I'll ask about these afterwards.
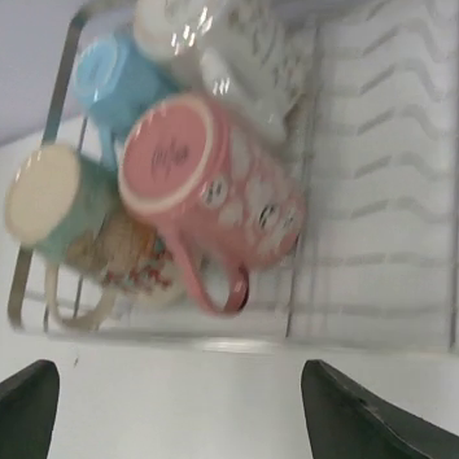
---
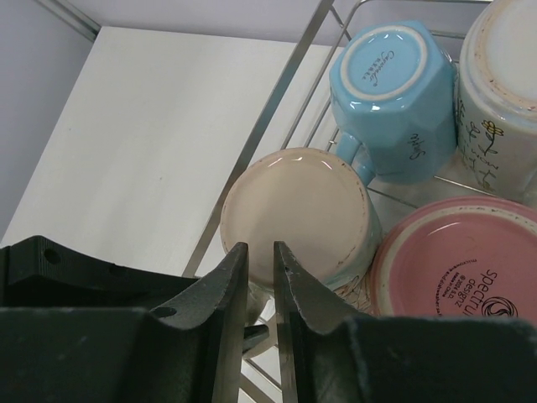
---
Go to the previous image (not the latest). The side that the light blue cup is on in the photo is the left.
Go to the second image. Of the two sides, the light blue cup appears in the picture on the right.
